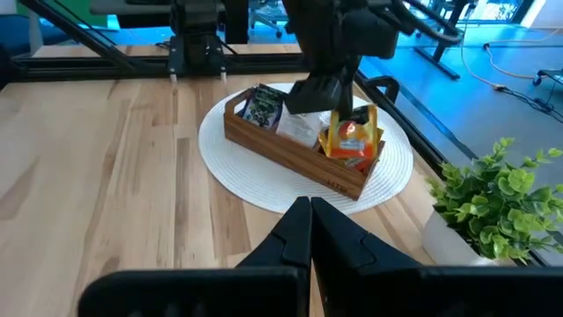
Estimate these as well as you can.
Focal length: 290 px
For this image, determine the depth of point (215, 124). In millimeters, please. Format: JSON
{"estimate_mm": 509}
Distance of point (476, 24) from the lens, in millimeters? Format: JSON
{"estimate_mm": 3683}
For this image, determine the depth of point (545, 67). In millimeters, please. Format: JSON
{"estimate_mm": 3071}
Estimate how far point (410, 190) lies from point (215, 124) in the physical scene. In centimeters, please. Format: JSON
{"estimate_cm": 34.4}
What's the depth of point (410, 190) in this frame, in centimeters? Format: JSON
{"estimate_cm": 44.3}
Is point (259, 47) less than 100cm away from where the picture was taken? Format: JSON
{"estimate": true}
